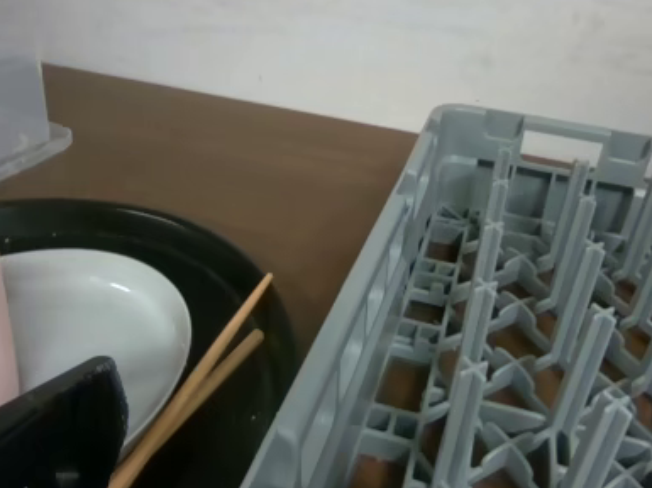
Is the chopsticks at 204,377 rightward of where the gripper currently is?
nope
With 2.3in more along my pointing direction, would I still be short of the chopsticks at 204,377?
yep
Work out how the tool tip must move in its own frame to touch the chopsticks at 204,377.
left: 3.7in, down: 5.4in, forward: 5.7in
